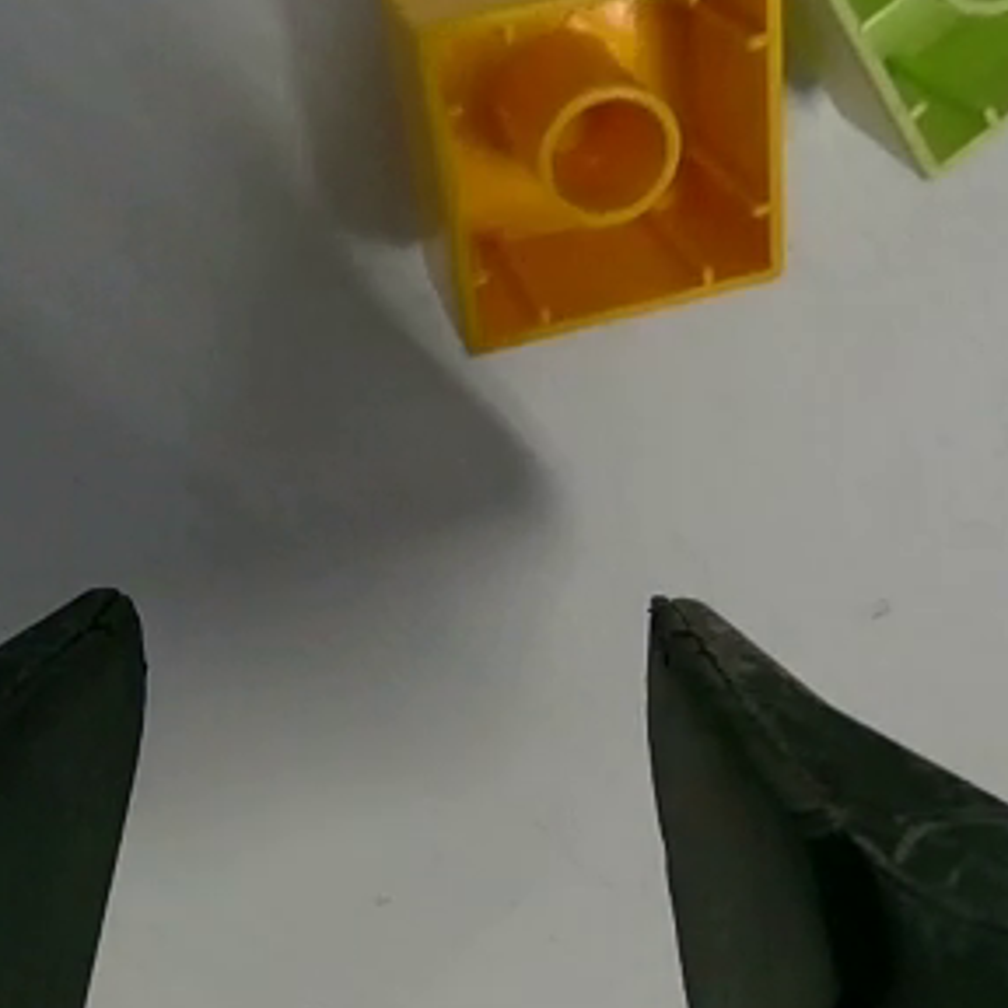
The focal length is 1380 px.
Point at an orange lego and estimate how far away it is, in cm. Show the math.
Location: (593, 64)
Endpoints: (423, 158), (780, 86)
Size in the image = √((780 - 423)² + (158 - 86)²) = 364 px
Real size ≈ 3.2 cm
Depth = focal length × real size / size in the image = 1380 × 3.2 / 364 = 12.1 cm
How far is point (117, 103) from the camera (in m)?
0.132
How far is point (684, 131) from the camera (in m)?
0.138
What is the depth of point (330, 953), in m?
0.211
